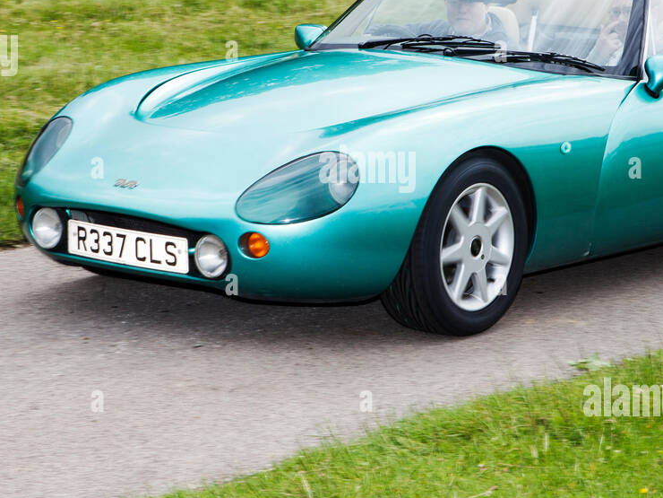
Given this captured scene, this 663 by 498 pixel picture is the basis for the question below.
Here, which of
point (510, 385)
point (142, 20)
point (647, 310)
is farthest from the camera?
point (142, 20)

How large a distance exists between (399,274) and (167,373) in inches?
37.0

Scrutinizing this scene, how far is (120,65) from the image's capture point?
11651 mm

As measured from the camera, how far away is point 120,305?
610 centimetres

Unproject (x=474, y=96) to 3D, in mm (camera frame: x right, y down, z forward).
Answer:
(561, -598, 5818)

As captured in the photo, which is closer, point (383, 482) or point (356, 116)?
point (383, 482)

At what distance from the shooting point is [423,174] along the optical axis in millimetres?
5422

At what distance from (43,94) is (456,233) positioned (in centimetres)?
557

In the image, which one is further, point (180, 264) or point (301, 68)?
point (301, 68)

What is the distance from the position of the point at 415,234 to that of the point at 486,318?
0.53 meters

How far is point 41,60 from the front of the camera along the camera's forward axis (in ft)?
38.4

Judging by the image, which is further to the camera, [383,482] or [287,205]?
[287,205]

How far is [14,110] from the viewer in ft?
32.7

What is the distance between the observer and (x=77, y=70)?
1135 centimetres

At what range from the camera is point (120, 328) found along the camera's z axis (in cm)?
577

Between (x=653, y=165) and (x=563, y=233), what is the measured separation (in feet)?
1.83

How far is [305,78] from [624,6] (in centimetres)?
153

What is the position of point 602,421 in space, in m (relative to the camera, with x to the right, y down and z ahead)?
(0.85, 0.54, 4.66)

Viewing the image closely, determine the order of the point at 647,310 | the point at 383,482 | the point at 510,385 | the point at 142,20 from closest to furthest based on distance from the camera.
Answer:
1. the point at 383,482
2. the point at 510,385
3. the point at 647,310
4. the point at 142,20

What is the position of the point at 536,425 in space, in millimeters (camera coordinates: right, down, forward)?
(635, 547, 4611)

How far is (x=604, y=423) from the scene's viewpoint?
4.64 metres

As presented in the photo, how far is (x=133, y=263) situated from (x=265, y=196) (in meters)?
0.58

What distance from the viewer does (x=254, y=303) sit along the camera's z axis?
19.7ft
